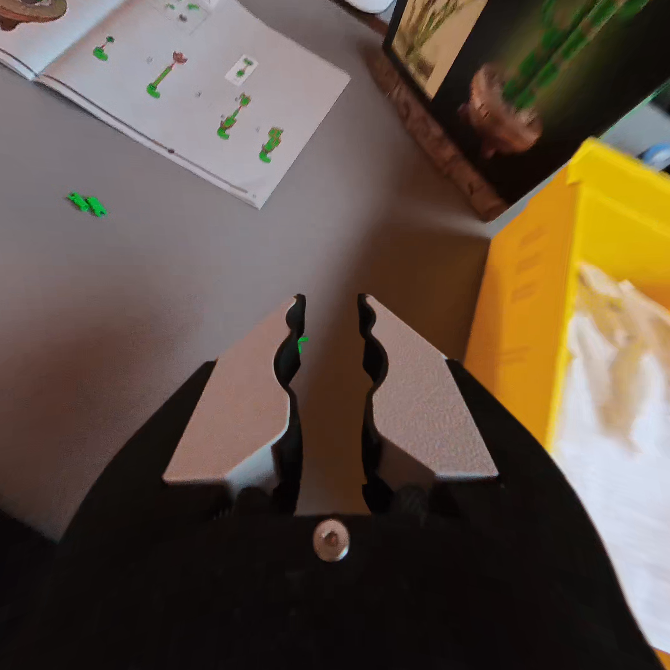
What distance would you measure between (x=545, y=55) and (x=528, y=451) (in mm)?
253

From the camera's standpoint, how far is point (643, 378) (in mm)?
192

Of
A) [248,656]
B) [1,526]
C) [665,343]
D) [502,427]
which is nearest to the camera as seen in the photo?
[248,656]

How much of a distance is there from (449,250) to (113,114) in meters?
0.295

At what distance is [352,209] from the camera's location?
265 mm

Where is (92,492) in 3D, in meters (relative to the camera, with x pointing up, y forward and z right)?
(-0.031, 0.062, -0.047)

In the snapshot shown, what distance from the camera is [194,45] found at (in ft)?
0.858

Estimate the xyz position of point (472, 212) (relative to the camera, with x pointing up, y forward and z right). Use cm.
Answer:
(11.8, 29.1, 13.2)

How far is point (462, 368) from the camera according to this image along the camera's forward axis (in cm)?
9.2

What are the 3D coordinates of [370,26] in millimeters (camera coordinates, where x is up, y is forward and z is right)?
(327, 315, 38)

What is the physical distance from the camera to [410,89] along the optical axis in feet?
0.897

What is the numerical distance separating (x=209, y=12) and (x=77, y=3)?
10.2cm

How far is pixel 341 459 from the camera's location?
0.726ft

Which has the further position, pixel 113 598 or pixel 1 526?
pixel 1 526

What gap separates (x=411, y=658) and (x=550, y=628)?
0.063 ft

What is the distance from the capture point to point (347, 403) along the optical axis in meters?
0.230

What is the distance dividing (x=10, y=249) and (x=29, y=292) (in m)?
0.034

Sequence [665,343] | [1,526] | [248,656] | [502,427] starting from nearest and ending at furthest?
1. [248,656]
2. [502,427]
3. [1,526]
4. [665,343]

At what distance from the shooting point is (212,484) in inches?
2.51

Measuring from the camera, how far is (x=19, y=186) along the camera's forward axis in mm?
213

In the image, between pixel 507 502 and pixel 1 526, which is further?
pixel 1 526

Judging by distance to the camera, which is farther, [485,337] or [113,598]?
[485,337]

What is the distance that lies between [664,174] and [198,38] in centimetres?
48.1
